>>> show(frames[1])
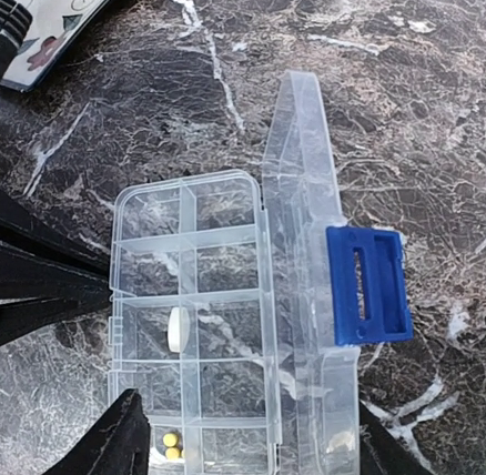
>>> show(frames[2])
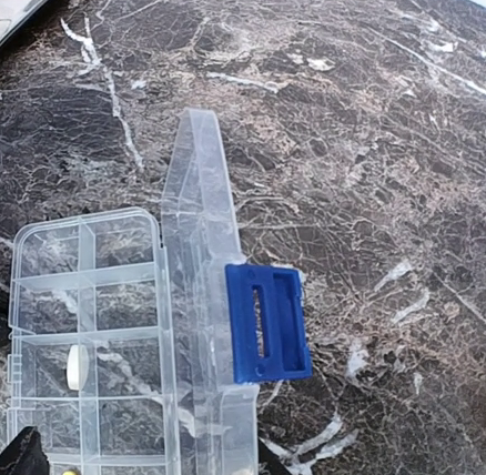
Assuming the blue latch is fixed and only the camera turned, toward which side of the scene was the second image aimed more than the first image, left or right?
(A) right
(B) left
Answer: A
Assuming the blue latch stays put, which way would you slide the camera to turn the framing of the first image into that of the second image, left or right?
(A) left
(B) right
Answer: B
